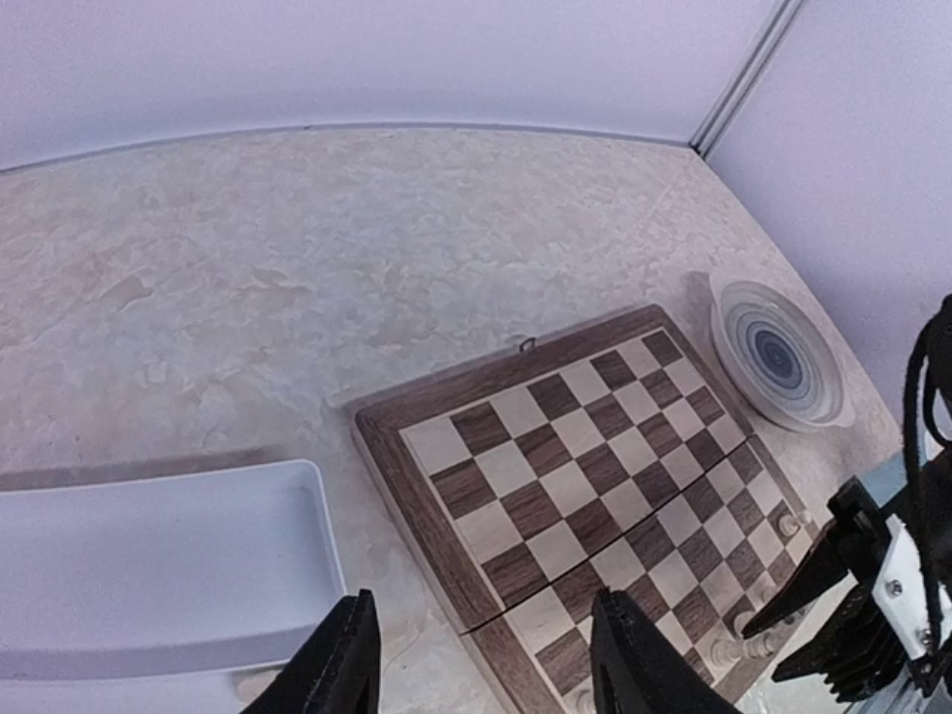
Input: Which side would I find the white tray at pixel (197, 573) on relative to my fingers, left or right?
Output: left
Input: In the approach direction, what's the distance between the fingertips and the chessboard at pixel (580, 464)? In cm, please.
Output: 20.5 cm
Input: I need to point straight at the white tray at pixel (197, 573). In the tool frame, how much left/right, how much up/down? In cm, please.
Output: left by 15.5 cm; down by 12.7 cm
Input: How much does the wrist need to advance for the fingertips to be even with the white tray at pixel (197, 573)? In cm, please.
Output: 10.6 cm
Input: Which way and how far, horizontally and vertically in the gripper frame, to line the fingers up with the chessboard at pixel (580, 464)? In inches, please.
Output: right by 2.6 in; down by 4.8 in
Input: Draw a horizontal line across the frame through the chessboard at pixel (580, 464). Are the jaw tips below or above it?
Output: below
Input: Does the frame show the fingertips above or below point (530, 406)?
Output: below
